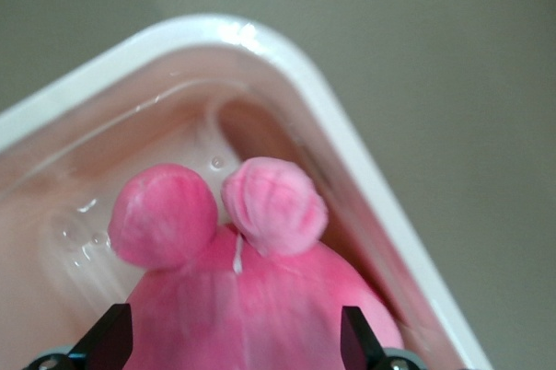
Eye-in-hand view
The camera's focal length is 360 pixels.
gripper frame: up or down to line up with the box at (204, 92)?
up
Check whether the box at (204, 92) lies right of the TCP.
no
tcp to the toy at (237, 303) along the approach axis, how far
0.019m
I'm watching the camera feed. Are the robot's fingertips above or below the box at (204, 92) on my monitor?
below
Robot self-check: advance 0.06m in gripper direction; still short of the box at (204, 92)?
yes
